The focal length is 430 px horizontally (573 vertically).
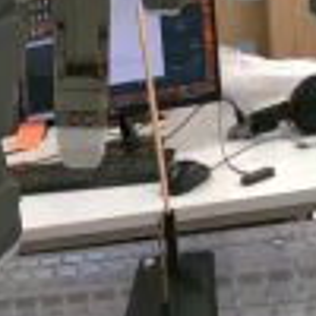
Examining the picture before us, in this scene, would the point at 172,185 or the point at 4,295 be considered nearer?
the point at 4,295

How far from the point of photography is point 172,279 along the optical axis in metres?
0.36

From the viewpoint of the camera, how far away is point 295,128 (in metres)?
1.00

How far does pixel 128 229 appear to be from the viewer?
28.93 inches

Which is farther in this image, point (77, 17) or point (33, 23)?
point (33, 23)

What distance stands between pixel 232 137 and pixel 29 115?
20.48 inches

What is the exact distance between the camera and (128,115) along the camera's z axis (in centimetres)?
106.3

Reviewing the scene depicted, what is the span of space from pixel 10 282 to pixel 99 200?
0.41 m

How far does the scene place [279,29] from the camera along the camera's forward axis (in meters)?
2.38

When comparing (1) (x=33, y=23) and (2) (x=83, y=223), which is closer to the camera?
(2) (x=83, y=223)

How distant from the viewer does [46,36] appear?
43.26 inches

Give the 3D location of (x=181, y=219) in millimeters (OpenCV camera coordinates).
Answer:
(39, 77, 722)

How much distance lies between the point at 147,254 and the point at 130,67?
2.218ft

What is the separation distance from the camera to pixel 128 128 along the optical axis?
3.707 feet

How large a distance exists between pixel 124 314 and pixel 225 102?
0.90 metres

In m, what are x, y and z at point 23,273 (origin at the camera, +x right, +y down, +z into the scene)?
(-0.134, 0.086, 0.428)

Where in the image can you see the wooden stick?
[153, 90]

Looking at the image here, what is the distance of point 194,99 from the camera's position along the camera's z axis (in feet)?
3.36
